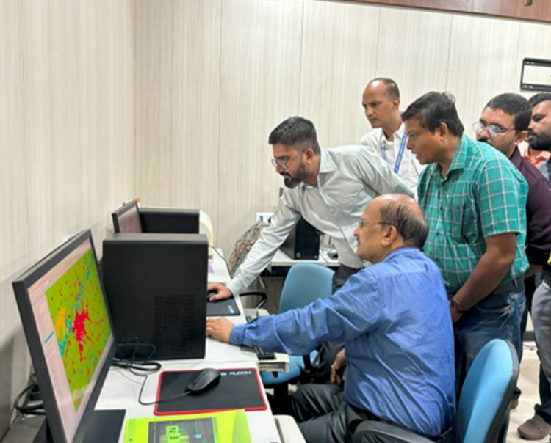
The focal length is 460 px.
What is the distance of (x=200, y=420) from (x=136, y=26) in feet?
9.99

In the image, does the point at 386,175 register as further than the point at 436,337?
Yes

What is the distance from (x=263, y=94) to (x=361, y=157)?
152cm

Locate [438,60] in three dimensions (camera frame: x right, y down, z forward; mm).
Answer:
(1353, -1341, 3814)

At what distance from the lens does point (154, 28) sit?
11.1 feet

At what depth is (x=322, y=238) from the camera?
377 centimetres

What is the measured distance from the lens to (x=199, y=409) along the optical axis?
1.20 m

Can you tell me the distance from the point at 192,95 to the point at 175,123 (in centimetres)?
25

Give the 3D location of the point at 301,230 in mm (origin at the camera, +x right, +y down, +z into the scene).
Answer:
(183, 64, 3217)

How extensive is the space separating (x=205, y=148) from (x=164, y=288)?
2307 millimetres

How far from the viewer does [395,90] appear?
3240 mm

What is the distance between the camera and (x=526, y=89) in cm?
400

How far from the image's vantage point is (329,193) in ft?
7.69

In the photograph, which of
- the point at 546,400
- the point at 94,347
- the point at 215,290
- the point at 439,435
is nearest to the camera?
the point at 94,347

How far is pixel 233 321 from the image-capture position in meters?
1.83

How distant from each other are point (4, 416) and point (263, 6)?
326 cm

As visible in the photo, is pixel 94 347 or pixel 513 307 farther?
pixel 513 307

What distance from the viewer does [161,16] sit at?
338 cm

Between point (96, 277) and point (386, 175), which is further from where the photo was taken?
point (386, 175)

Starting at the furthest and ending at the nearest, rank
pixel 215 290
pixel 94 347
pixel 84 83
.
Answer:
pixel 215 290
pixel 84 83
pixel 94 347

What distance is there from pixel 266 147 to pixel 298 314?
235 centimetres

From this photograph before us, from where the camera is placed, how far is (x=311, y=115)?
3.72 metres

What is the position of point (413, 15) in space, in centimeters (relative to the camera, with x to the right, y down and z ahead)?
(111, -167, 371)
